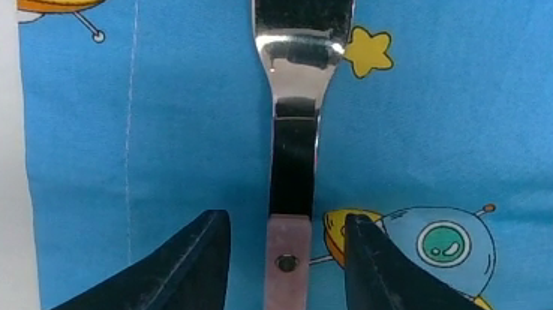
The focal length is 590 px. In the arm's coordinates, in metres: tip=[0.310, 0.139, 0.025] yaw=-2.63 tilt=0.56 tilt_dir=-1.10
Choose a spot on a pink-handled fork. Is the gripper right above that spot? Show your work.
Pink-handled fork: at (300, 60)
Going straight down, the gripper lands at: (287, 222)
Gap right in the picture: about 0.004 m
Gap up in the picture: about 0.041 m
Picture right, in the arm's axes = (cos(yaw), sin(yaw)) = (cos(-2.63), sin(-2.63)) = (-0.872, -0.490)
Picture up, in the arm's axes = (-sin(yaw), cos(yaw)) = (0.490, -0.872)
Move = gap right * picture right + gap up * picture up = 0.004 * (-0.872, -0.490) + 0.041 * (0.490, -0.872) = (0.017, -0.038) m
Target = tip + move = (0.310, 0.139) + (0.017, -0.038) = (0.327, 0.101) m
Length of the move = sqrt(0.017^2 + (-0.038)^2) = 0.042 m
Lined up (within 0.02 m)? 0.042 >= 0.02, so no
